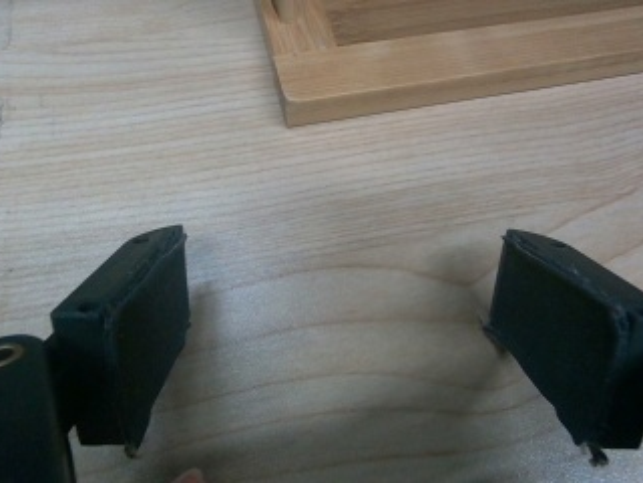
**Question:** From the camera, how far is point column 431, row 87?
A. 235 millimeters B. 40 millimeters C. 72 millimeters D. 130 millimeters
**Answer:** D

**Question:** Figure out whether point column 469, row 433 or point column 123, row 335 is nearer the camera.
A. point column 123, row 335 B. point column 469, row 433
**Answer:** A

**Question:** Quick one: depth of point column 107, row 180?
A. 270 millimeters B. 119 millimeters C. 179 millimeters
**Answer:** B

